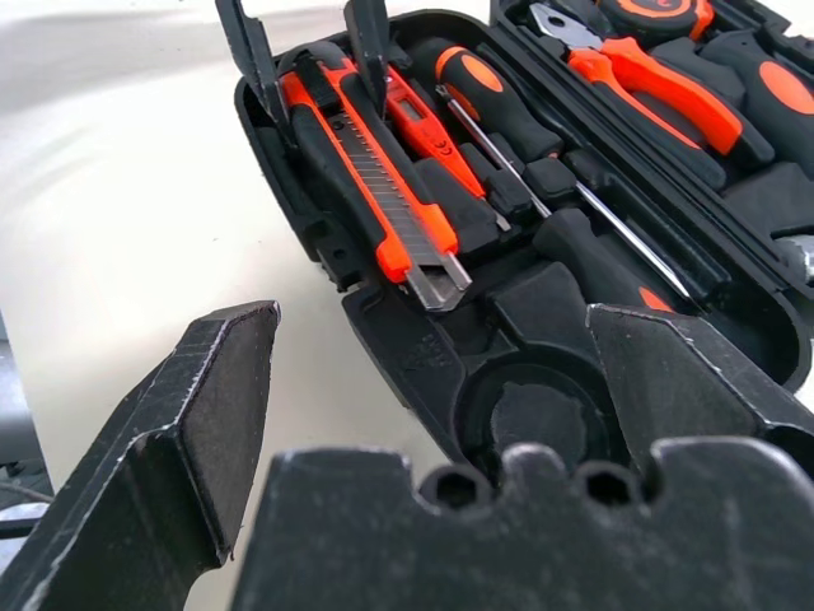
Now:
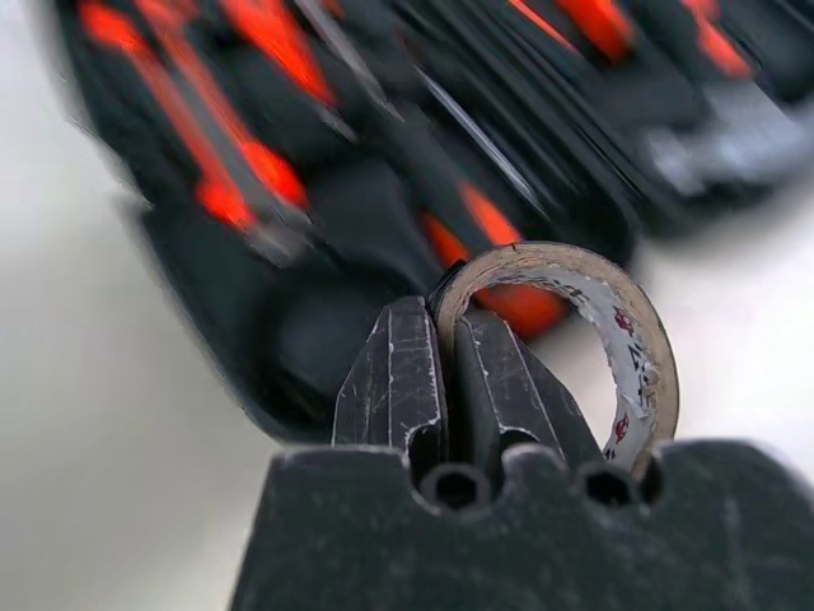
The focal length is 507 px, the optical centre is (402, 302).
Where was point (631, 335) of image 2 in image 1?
out of view
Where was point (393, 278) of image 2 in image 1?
[581, 364]
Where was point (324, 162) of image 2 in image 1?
[493, 255]
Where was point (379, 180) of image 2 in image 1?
[554, 274]
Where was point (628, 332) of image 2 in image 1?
out of view
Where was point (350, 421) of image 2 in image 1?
on the gripper
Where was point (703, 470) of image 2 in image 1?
on the gripper
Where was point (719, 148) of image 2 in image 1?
out of view
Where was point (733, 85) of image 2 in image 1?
out of view
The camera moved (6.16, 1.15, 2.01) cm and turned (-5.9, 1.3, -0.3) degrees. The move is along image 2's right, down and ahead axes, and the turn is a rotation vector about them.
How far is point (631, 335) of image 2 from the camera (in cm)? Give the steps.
Same point in image 1: out of view, so can't triangulate
Depth by eye ≈ 10.1 cm
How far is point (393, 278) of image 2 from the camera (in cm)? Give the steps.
Same point in image 1: (581, 364)
Lens distortion: small
Without the rotation = (581, 364) rotated by (5.9, -1.3, 0.3) degrees = (567, 312)
Parallax in x = 567 - 393 = 174 px
Pixels from centre = 567 - 402 = 165 px
Depth = (focal length * move right - pixels from centre * move ahead) / parallax = (507 * 6.16 - 165 * 2.01) / 174 = (3123.12 - 331.65) / 174 = 2791.47 / 174 = 16.0 cm
